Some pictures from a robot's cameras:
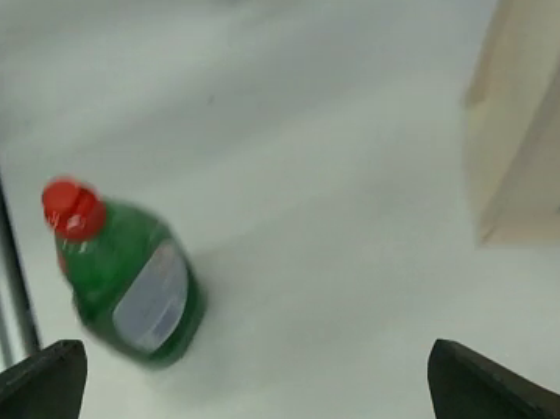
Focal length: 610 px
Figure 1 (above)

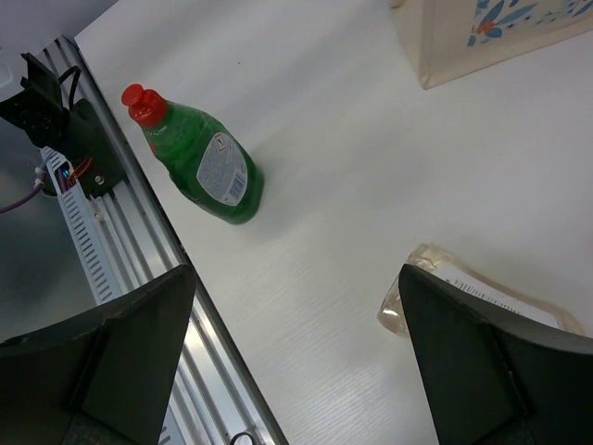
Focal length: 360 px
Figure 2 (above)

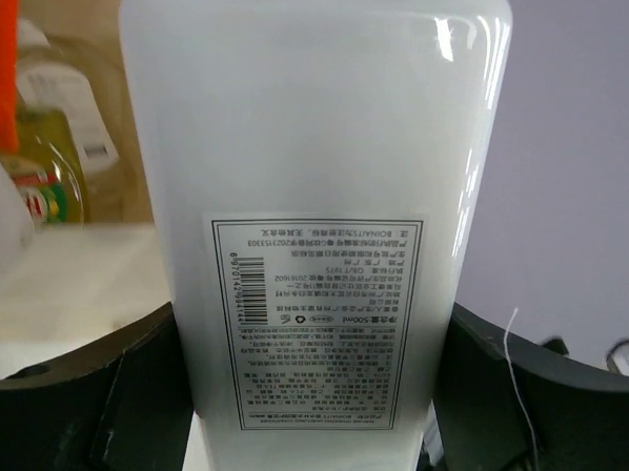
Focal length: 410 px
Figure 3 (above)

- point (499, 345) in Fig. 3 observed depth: 8.9 cm
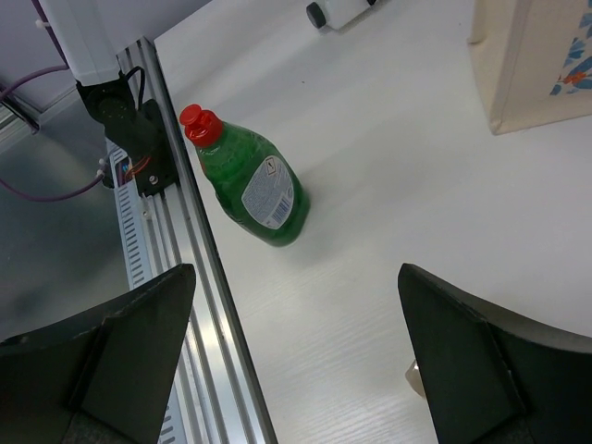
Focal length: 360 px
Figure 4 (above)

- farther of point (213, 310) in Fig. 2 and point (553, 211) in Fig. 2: Point (213, 310) in Fig. 2
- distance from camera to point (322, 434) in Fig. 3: 11.5 cm
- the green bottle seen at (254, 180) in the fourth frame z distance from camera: 34.9 cm
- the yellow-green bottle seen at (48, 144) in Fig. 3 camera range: 36.5 cm
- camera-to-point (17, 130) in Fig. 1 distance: 59.5 cm
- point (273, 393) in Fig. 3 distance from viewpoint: 10.7 cm
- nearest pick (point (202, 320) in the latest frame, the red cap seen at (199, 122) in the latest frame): The red cap seen at (199, 122) in the latest frame
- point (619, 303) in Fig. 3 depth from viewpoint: 68.9 cm
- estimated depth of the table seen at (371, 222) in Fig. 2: 40.8 cm
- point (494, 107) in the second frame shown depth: 40.9 cm
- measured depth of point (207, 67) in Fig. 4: 64.1 cm
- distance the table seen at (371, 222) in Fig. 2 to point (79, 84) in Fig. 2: 58.7 cm
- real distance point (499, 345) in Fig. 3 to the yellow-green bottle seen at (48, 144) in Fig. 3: 40.5 cm
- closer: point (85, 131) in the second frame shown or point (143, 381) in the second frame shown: Point (143, 381) in the second frame shown
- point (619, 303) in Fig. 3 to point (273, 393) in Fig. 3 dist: 79.6 cm
